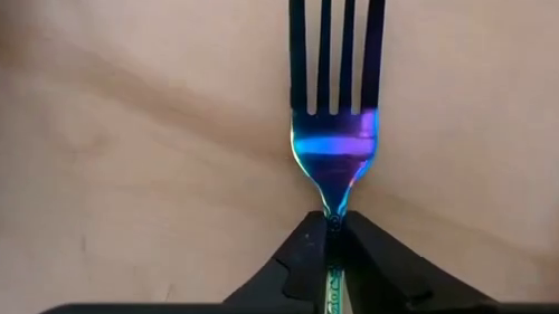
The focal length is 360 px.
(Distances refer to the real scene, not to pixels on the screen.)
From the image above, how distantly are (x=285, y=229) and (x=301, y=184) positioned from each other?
0.01m

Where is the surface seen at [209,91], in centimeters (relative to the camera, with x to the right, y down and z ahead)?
(-2.1, -2.0, 10.9)

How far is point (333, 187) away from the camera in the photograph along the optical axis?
0.10 metres

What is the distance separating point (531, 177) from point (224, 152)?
95 millimetres

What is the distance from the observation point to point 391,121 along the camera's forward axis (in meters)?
0.11

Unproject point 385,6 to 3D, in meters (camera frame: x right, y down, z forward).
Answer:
(0.030, -0.043, 0.103)

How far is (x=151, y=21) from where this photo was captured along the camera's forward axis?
0.353 feet

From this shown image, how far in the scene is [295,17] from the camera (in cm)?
10.2

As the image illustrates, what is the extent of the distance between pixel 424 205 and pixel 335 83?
0.05 meters

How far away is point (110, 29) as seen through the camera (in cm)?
10.8

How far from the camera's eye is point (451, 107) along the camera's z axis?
10.6cm

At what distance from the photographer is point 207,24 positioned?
10.7 centimetres

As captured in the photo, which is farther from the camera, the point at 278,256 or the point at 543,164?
the point at 543,164

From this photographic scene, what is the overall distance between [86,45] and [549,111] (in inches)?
5.47

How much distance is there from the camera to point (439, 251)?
0.11 metres

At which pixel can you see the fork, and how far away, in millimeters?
[335, 145], 102 millimeters
